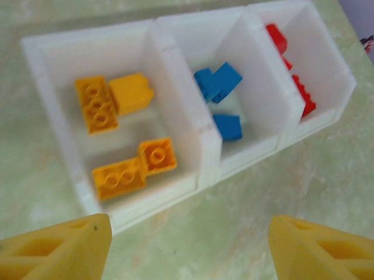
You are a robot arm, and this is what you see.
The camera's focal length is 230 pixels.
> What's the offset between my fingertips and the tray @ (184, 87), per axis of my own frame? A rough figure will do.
0.01 m left, 0.01 m up, 0.15 m forward
